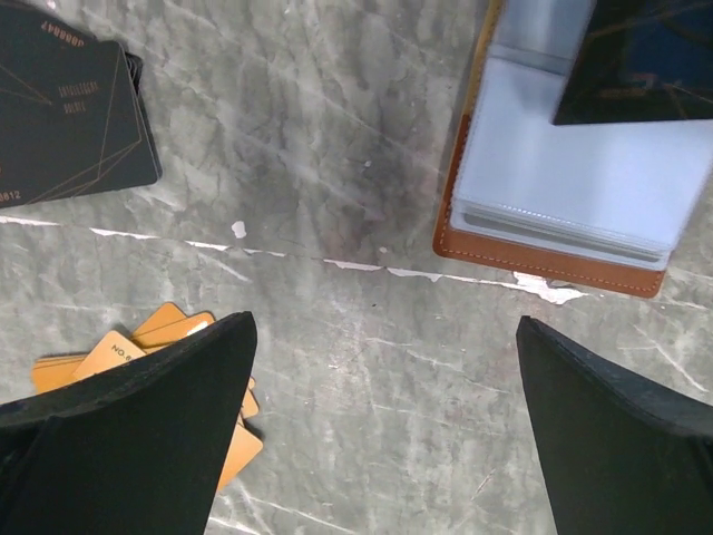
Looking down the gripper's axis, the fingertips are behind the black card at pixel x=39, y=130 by 3.0 inches.
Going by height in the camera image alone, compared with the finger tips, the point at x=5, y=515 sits lower.
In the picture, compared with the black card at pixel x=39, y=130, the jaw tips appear lower.
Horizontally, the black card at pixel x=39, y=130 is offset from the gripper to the left.
